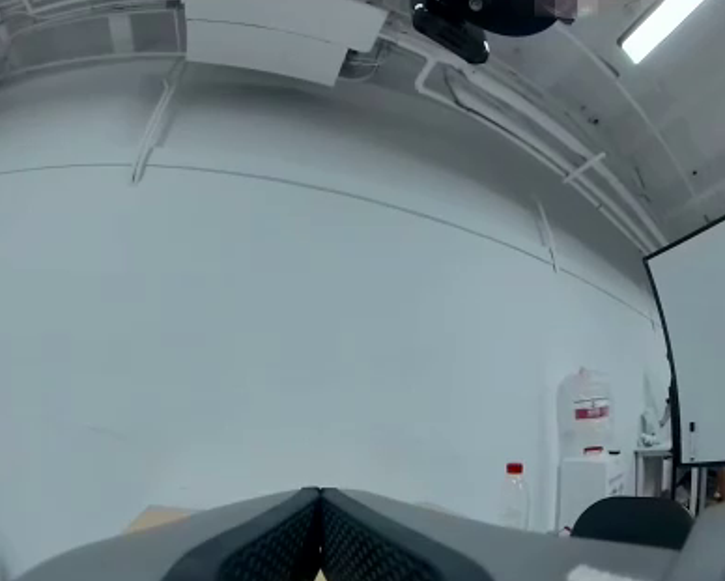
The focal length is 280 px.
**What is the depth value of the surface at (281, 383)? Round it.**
34 inches

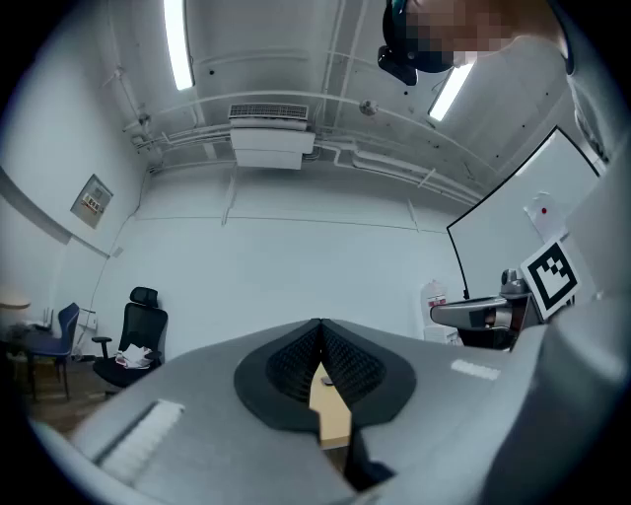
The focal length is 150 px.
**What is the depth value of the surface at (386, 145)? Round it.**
66 inches

